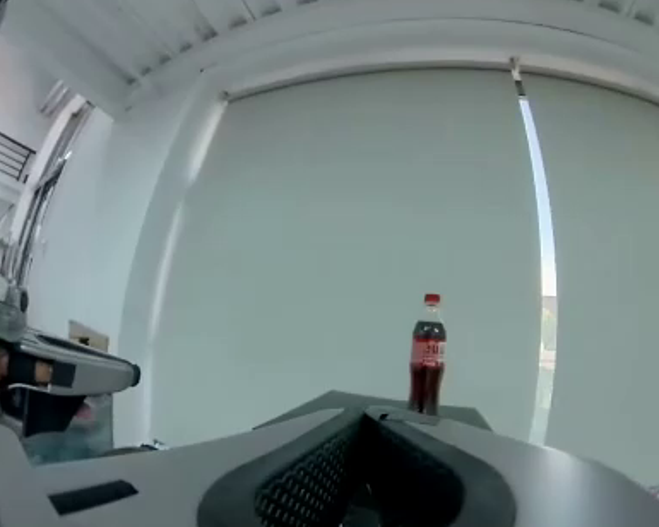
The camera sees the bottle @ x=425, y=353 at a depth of 38.4 cm.
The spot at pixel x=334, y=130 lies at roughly 114.7 cm from the camera.
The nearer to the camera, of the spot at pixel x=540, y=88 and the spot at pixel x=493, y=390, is the spot at pixel x=493, y=390.
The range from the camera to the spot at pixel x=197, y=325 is 112.3 cm.
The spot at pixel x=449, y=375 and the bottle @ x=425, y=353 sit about 47.1 cm from each other.
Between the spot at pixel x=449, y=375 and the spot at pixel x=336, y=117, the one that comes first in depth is the spot at pixel x=449, y=375.
